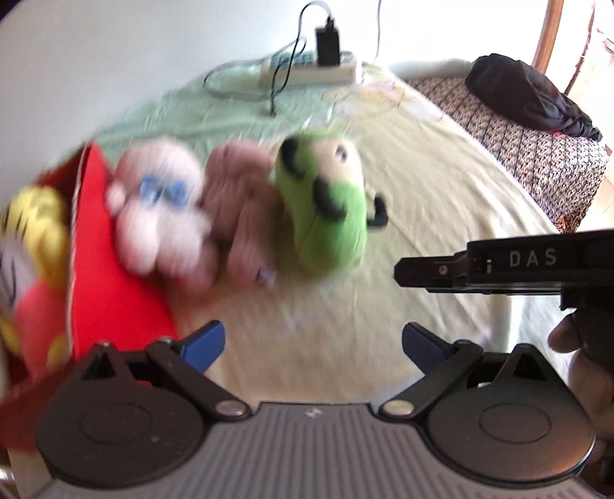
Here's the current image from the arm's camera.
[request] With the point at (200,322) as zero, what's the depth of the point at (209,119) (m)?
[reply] Along the depth axis, the point at (209,119) lies beyond the point at (200,322) by 0.163 metres.
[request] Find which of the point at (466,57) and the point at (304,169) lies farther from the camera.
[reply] Checking the point at (466,57) against the point at (304,169), the farther from the camera turns out to be the point at (466,57).
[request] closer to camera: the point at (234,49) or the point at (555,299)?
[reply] The nearer to the camera, of the point at (234,49) and the point at (555,299), is the point at (555,299).
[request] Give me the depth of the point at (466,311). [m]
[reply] The point at (466,311) appears at a camera distance of 0.209 metres.
